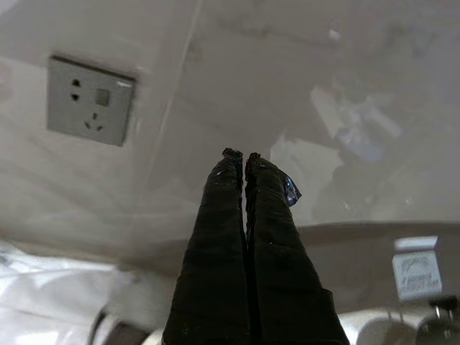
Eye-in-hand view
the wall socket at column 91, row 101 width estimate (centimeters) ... 9
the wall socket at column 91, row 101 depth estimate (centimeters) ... 39
